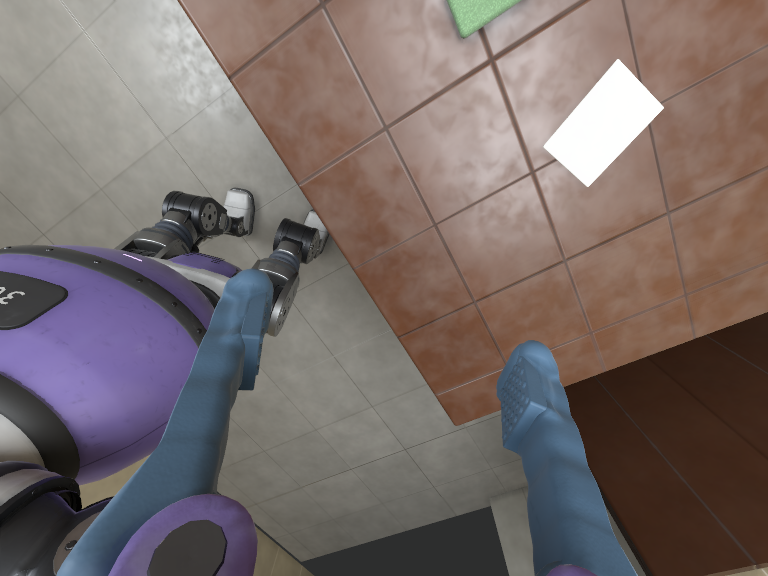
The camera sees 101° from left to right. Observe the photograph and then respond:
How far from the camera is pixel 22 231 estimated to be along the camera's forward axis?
4.694 feet

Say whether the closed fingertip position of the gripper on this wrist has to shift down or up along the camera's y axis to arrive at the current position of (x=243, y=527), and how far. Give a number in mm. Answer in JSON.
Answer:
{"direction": "down", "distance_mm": 18}

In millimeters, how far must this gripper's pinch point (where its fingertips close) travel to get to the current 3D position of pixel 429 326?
421

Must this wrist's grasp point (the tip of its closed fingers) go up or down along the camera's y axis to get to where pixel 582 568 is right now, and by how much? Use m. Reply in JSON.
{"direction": "down", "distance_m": 0.031}

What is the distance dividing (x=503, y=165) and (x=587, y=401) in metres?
1.125

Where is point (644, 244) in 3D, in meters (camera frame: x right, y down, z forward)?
(0.394, -0.066, 0.474)

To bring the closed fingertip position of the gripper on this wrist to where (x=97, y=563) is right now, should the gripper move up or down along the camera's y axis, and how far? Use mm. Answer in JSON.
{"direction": "down", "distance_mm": 19}

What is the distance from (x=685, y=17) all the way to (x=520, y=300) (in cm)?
38.9

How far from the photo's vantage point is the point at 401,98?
1.332 feet

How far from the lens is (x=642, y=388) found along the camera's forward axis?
111.5 centimetres

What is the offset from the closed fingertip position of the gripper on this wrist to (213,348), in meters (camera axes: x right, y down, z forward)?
(-0.049, -0.003, -0.050)

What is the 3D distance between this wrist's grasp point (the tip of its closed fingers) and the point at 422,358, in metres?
0.459

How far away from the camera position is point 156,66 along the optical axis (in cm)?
114.8

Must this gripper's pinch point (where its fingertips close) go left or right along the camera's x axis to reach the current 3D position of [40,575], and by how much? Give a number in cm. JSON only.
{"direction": "left", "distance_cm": 25.5}

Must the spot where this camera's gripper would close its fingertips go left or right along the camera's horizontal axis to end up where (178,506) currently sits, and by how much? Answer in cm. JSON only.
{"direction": "left", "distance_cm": 3.5}

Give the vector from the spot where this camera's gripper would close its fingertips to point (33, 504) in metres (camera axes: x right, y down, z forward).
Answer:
(-0.296, 0.162, 0.128)

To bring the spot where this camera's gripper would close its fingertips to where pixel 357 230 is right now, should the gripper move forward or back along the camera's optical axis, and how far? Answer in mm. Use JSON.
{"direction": "forward", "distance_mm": 346}

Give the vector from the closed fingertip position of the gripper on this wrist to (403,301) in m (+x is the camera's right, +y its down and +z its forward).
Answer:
(0.029, 0.003, 0.393)

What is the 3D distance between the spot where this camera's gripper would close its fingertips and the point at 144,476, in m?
0.093

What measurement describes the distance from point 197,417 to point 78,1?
1752 millimetres
